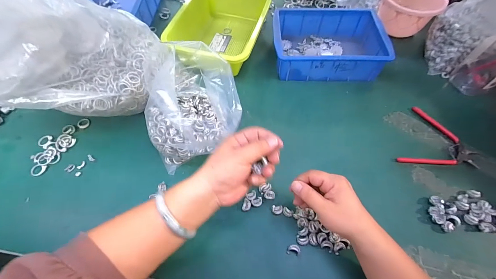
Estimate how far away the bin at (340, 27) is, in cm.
54.9
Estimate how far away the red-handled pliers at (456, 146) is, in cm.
45.2
